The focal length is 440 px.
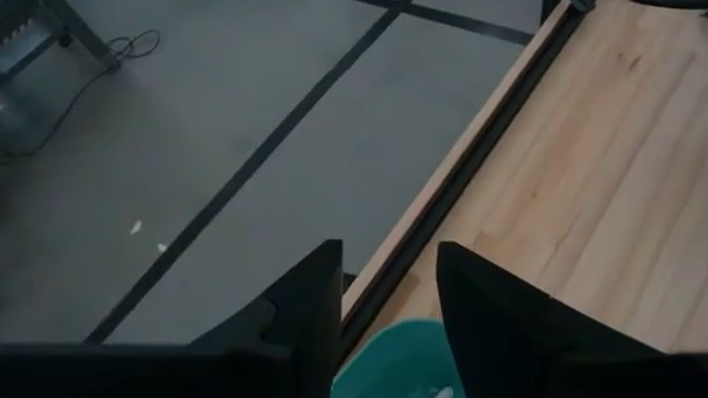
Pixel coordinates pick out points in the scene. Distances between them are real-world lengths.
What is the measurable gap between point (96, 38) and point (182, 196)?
119.6 cm

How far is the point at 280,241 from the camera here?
1533 millimetres

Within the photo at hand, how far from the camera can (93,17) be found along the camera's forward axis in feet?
9.088

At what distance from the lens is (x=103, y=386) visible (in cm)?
3.5

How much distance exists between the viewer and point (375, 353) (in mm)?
311

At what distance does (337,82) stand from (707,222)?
1.619 metres

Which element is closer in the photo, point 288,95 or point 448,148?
point 448,148

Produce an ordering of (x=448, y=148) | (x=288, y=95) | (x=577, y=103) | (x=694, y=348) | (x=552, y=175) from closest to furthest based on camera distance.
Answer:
1. (x=694, y=348)
2. (x=552, y=175)
3. (x=577, y=103)
4. (x=448, y=148)
5. (x=288, y=95)

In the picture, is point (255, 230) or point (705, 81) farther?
point (255, 230)

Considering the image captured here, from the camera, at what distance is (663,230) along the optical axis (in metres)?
0.407

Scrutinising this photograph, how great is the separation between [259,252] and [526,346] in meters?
1.516

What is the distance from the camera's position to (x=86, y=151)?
206.2 cm

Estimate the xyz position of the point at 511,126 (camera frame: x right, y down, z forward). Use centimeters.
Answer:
(18.3, -8.4, 51.0)

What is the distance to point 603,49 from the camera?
534 millimetres

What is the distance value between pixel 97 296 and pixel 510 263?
1615 millimetres

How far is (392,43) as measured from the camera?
6.325ft

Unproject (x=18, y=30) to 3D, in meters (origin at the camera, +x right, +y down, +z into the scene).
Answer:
(-1.559, -0.783, 2.034)

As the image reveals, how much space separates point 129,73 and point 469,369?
2637 millimetres

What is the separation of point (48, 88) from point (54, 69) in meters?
0.167

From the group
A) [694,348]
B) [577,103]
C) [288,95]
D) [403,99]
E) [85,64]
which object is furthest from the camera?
[85,64]

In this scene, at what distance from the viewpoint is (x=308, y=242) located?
1.500 meters

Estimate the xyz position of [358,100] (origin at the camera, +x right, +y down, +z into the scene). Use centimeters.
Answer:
(1.7, -40.1, 179.6)

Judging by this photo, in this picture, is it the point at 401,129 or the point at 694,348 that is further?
the point at 401,129
